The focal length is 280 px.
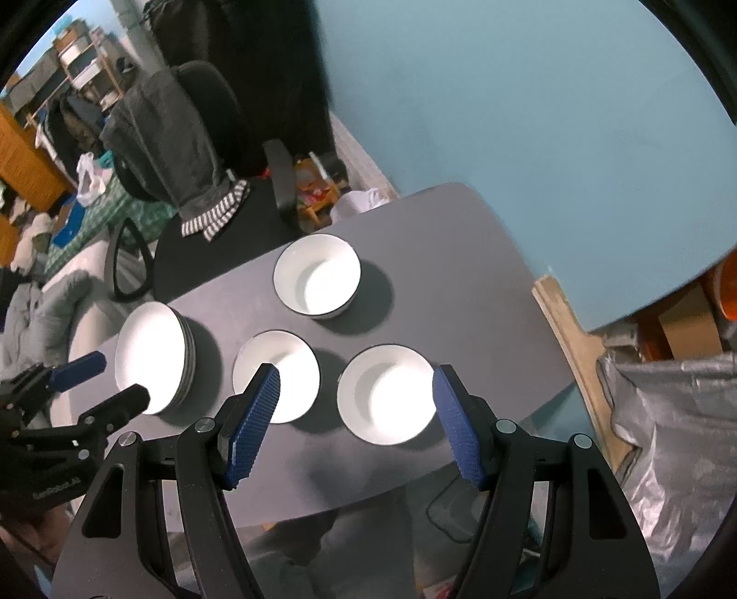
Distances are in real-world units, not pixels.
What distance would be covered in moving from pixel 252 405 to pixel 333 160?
48.47 inches

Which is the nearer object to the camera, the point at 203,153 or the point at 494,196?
the point at 494,196

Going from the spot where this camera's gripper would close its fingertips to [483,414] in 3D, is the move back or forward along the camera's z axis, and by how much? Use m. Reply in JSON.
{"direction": "back", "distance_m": 0.049}

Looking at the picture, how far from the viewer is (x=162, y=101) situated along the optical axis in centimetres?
46.5

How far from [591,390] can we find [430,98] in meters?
0.524

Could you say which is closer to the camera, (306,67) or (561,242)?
(561,242)

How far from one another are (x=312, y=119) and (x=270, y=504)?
1.176 m

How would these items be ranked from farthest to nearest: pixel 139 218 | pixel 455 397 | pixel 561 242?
pixel 139 218, pixel 561 242, pixel 455 397

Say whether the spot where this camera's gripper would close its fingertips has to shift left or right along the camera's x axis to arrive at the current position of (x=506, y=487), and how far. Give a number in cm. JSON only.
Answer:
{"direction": "right", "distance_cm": 3.5}

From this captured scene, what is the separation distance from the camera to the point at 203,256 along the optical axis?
69.0 cm

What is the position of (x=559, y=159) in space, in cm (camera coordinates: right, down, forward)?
(22.5, -15.8, 23.1)

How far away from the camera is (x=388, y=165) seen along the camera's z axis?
72.5 centimetres

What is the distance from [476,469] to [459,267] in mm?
351

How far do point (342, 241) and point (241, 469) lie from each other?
307mm

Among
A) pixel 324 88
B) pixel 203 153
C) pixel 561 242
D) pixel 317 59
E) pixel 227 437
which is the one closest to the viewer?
pixel 227 437

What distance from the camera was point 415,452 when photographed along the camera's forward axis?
308mm

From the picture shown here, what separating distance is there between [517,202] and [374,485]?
1.394 feet

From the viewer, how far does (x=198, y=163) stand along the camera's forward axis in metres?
0.652

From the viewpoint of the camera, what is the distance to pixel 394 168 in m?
0.704

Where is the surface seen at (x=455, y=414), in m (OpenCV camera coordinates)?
(0.033, 0.038, 0.087)

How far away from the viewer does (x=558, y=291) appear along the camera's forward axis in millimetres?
322

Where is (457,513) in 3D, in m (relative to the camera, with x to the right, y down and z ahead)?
(0.364, 0.787, 0.782)

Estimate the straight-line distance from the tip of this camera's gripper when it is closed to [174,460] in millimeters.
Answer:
88

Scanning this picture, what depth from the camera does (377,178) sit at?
86.9 cm

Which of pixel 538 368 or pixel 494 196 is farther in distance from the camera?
pixel 494 196

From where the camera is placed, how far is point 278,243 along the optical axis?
2.232 ft

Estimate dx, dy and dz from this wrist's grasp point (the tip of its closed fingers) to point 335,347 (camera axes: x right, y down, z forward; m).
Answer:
(-0.030, 0.024, 0.232)
